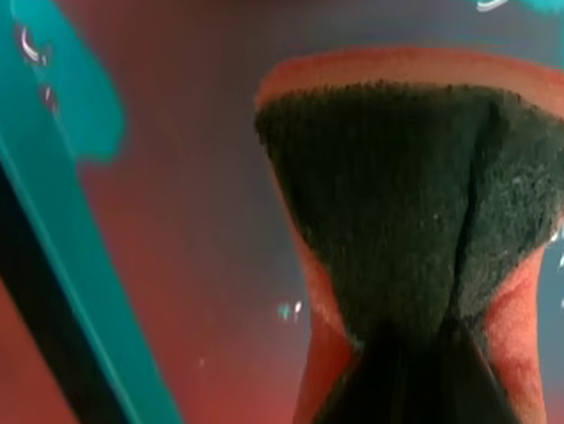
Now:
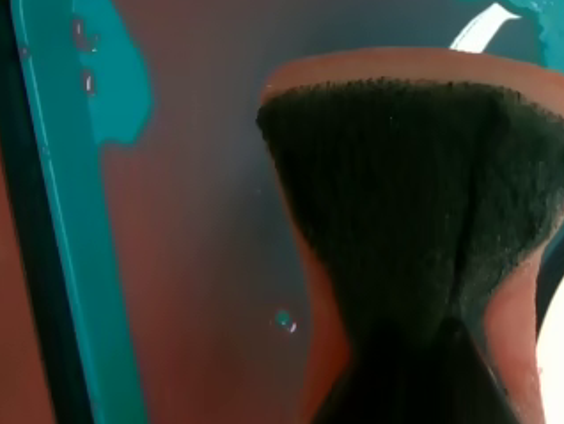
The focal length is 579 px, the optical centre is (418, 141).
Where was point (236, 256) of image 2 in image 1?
[234, 259]
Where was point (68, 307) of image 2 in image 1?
[74, 311]
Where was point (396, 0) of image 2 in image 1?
[396, 2]
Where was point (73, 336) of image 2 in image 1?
[84, 334]
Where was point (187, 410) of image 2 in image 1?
[201, 378]
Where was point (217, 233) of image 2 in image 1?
[212, 239]
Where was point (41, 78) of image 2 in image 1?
out of view
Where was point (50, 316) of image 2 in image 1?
[59, 324]
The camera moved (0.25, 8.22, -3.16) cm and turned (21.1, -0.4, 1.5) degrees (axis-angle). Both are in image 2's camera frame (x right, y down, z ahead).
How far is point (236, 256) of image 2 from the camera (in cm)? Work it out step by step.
In image 1: (234, 259)
Lens distortion: small
Without the rotation = (234, 259) rotated by (-21.1, 0.4, -1.5) degrees = (215, 517)
Parallax in y = 517 − 256 = 261 px
Pixels from centre = 517 − 141 = 376 px
Depth = (focal length × move down − pixels from centre × move ahead) / parallax = (579 × 8.22 − 376 × (-3.16)) / 261 = (4759.38 − (-1188.16)) / 261 = 5947.54 / 261 = 22.8 cm
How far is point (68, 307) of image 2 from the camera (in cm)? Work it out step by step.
In image 1: (74, 311)
Lens distortion: small
Without the rotation = (74, 311) rotated by (-21.1, 0.4, -1.5) degrees = (16, 595)
Parallax in y = 595 − 307 = 288 px
Pixels from centre = 595 − 141 = 454 px
Depth = (focal length × move down − pixels from centre × move ahead) / parallax = (579 × 8.22 − 454 × (-3.16)) / 288 = (4759.38 − (-1434.64)) / 288 = 6194.02 / 288 = 21.5 cm
